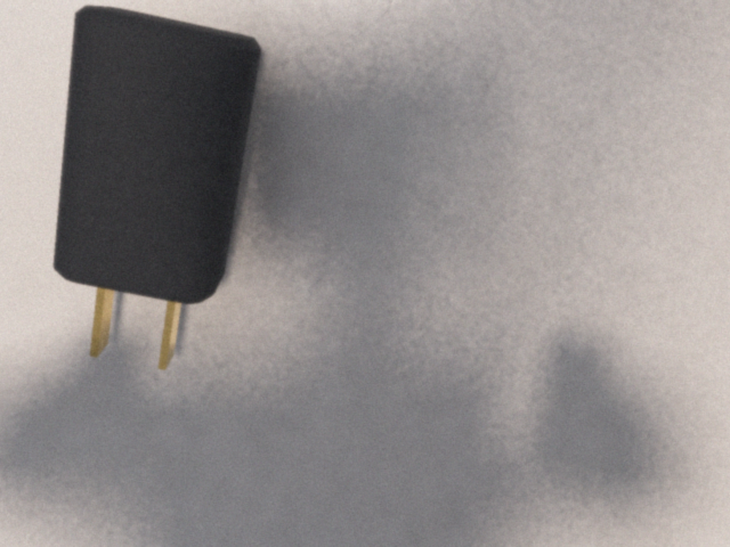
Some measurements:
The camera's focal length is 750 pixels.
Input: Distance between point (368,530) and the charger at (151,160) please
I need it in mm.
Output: 97
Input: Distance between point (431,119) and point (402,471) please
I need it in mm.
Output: 76
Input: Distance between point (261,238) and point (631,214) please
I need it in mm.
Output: 72
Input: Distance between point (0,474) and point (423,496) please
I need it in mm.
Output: 92
